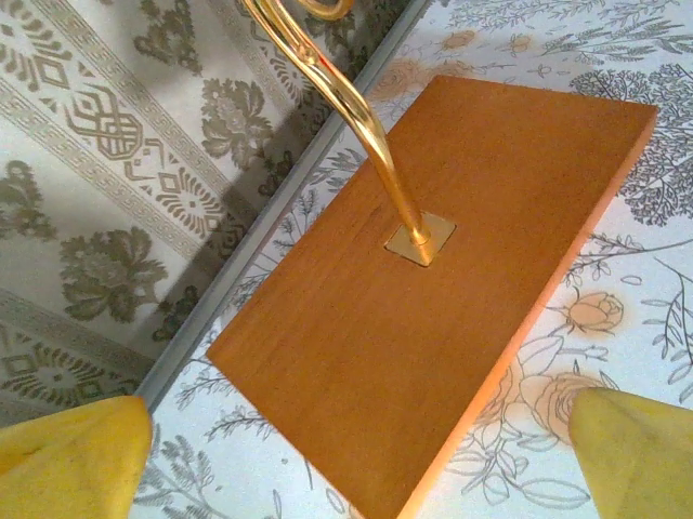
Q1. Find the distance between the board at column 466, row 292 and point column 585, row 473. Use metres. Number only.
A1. 0.090

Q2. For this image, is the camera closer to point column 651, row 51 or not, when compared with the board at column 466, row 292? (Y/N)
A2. N

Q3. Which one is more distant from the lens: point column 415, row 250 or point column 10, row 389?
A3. point column 10, row 389

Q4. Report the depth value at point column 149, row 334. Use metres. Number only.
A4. 0.303

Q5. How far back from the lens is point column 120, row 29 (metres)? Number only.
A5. 0.242

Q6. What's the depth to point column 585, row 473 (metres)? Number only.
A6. 0.089

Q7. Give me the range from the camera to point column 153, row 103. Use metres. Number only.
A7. 0.266

